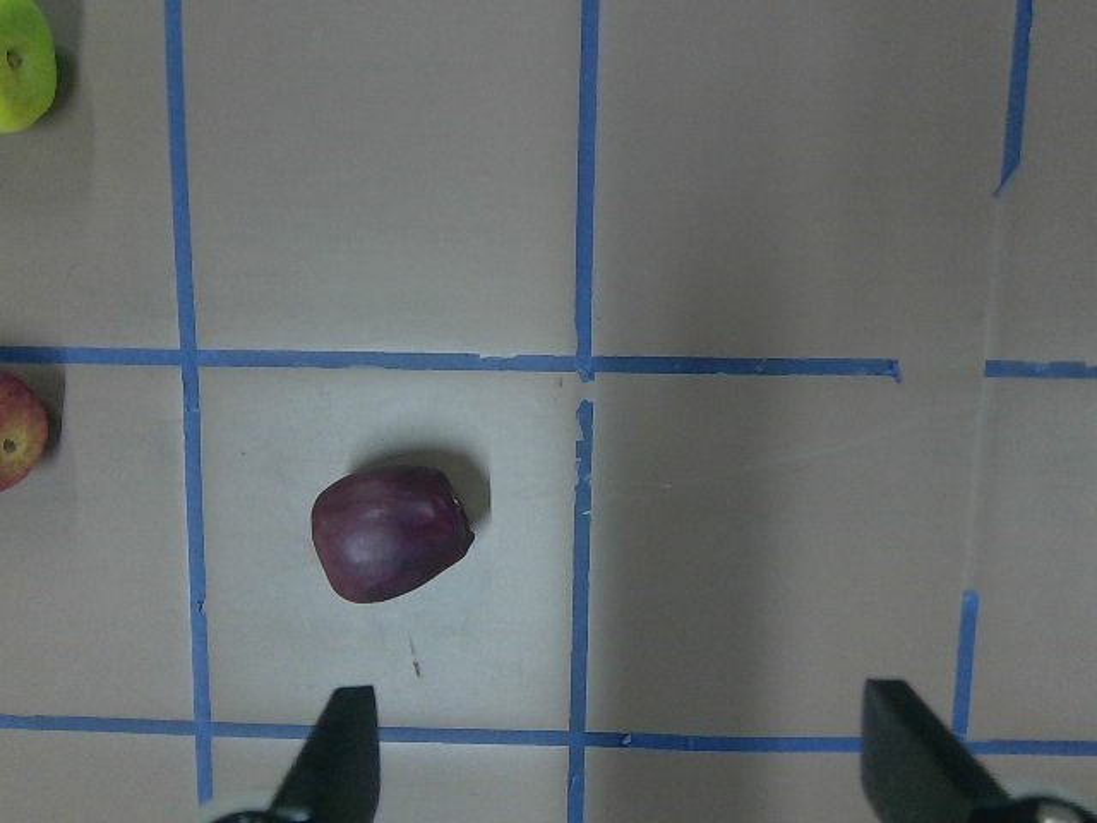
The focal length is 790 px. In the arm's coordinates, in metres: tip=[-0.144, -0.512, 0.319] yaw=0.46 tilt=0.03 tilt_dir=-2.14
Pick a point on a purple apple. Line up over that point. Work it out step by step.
Purple apple: at (391, 534)
Going straight down, the gripper lands at: (588, 444)
Error right in the image ≈ -0.110 m
Error up in the image ≈ -0.042 m
Image right, in the arm's axes = (cos(yaw), sin(yaw)) = (cos(0.46), sin(0.46)) = (0.896, 0.444)
Image up, in the arm's axes = (-sin(yaw), cos(yaw)) = (-0.444, 0.896)
Move = error right * image right + error up * image up = -0.110 * (0.896, 0.444) + (-0.042) * (-0.444, 0.896) = (-0.080, -0.086) m
Goal = tip + move = (-0.144, -0.512) + (-0.080, -0.086) = (-0.224, -0.598) m
Length of the move = sqrt((-0.080)^2 + (-0.086)^2) = 0.117 m
Lined up before moving (within 0.02 m)? 0.117 >= 0.02, so no
